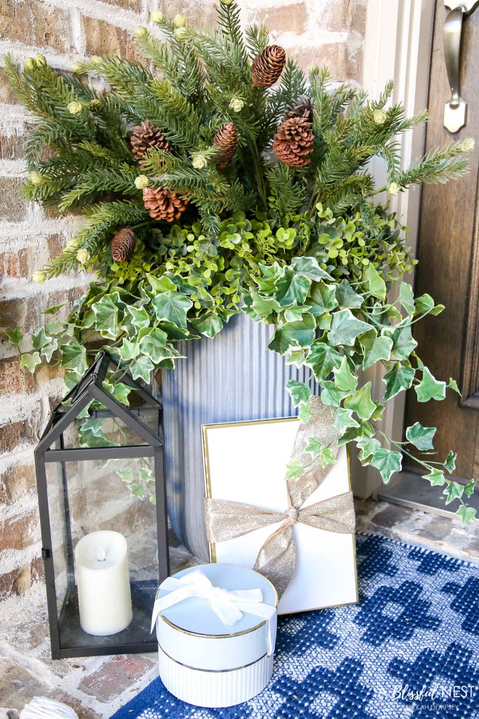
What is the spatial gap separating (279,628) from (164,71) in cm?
84

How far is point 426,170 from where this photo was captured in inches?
31.4

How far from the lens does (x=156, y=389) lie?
1125 millimetres

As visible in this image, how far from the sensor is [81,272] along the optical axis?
99 cm

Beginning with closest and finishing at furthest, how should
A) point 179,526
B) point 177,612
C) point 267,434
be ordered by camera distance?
point 177,612, point 267,434, point 179,526

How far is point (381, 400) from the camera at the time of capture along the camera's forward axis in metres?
1.26

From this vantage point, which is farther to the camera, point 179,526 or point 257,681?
point 179,526

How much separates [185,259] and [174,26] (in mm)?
315

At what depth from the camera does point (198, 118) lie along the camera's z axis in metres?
0.84

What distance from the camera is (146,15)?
1.03 meters

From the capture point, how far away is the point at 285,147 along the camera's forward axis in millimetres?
786

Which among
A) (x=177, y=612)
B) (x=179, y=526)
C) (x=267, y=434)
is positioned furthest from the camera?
(x=179, y=526)

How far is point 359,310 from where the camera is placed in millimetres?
862

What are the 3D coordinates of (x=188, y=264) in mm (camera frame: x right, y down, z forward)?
(-75, -140, 878)

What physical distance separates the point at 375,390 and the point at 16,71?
87 cm

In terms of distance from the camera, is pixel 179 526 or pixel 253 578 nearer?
pixel 253 578

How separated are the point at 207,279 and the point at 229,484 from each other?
31 centimetres

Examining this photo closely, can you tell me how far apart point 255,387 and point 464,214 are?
2.07 ft

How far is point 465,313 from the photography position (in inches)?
49.4

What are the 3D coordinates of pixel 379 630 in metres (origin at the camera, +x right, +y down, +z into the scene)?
(0.22, 0.42, 0.92)

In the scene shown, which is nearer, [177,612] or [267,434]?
[177,612]

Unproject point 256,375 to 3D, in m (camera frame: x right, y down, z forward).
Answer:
(0.03, 0.02, 0.90)

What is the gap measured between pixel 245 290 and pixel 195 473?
336mm
